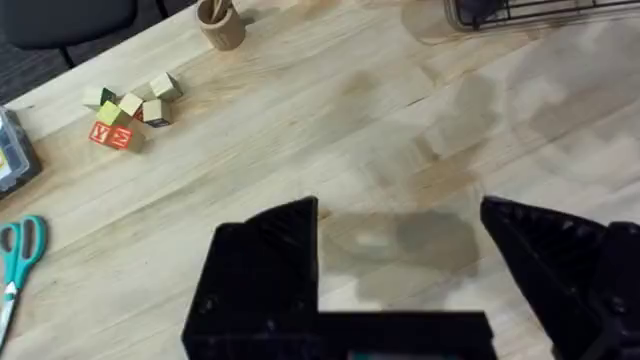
i need the depth for pixel [152, 244]
I need it in m. 0.53
distance from camera to the tan cup seen at [222, 25], in m? 0.51
Is the gap between the camera and pixel [578, 191] smaller than 0.6 m? Return a boolean. True
Can you tell how far pixel [279, 116] is from the camera, in m? 0.54
Guess how far pixel [320, 153] is from the lens. I need it in m. 0.52
Depth of pixel [57, 233] from the viewer, in m? 0.55
